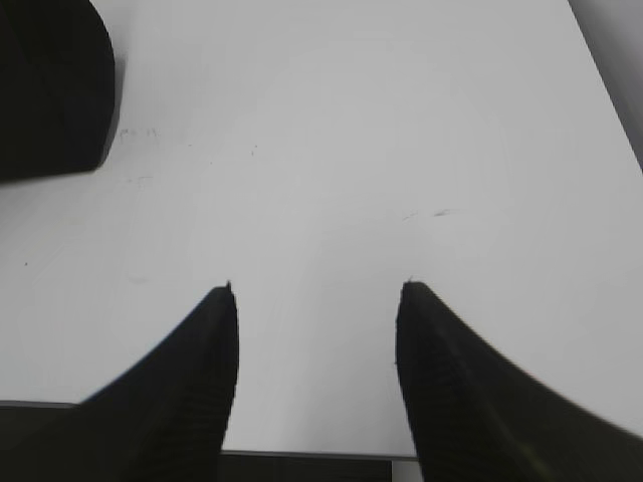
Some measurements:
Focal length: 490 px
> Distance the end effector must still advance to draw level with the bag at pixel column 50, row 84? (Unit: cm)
About 27.5cm
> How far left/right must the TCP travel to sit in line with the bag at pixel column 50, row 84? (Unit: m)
Left: 0.189m
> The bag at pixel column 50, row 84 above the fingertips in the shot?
Yes
